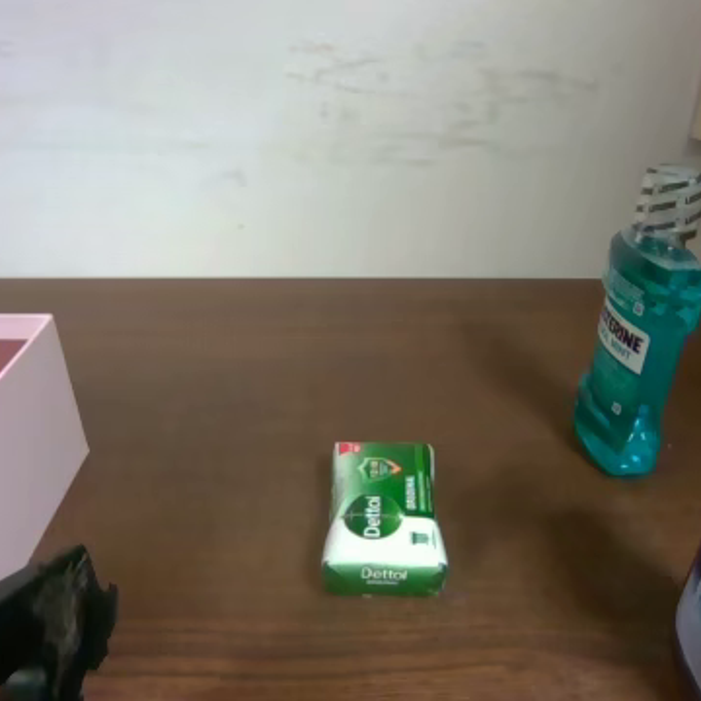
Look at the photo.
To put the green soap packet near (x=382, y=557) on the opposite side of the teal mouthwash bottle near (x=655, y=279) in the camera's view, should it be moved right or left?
Right
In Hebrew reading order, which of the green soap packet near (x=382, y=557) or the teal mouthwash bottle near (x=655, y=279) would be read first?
The teal mouthwash bottle
